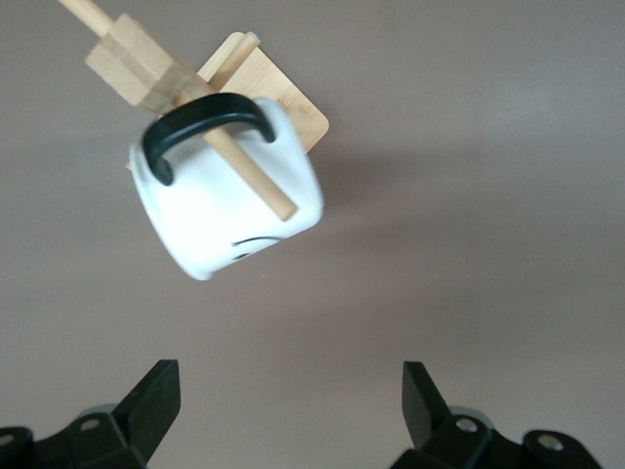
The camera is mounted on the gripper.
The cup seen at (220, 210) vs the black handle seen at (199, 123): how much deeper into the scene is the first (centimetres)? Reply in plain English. The difference in camera distance, the cup seen at (220, 210) minus the black handle seen at (199, 123), is 3.4 cm.
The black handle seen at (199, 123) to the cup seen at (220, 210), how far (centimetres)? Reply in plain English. The 3D distance between the black handle seen at (199, 123) and the cup seen at (220, 210) comes to 5.0 cm.
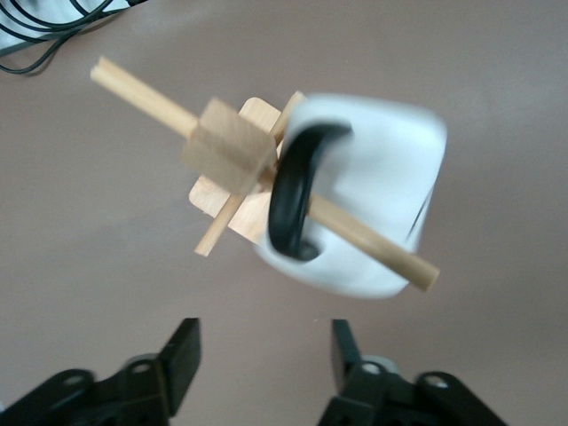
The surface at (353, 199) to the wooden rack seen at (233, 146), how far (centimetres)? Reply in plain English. The 3D distance between the surface at (353, 199) and the wooden rack seen at (233, 146) comes to 7.2 cm.
